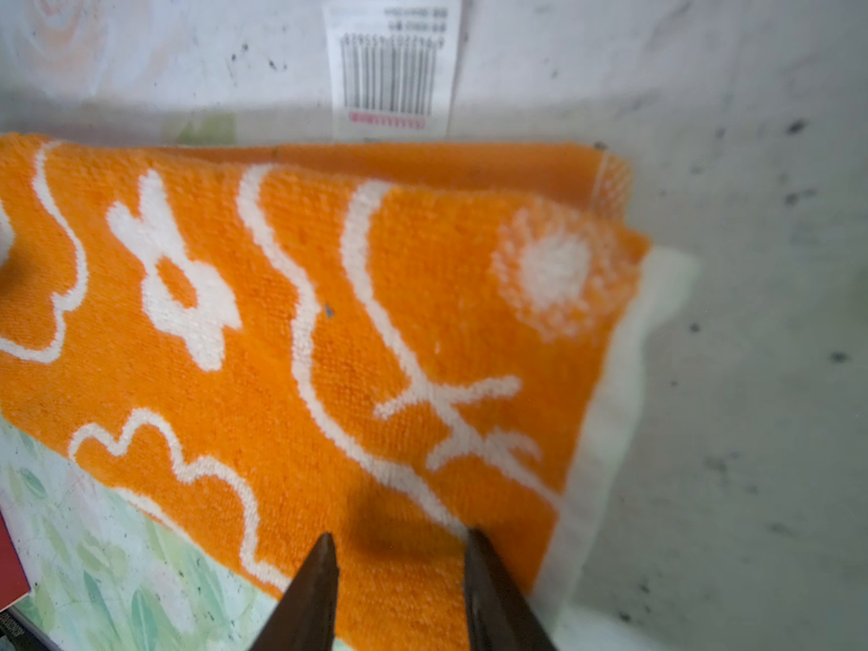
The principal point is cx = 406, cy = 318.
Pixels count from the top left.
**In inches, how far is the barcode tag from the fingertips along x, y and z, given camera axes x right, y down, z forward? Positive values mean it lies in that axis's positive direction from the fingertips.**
[0.0, -4.5, -0.5]

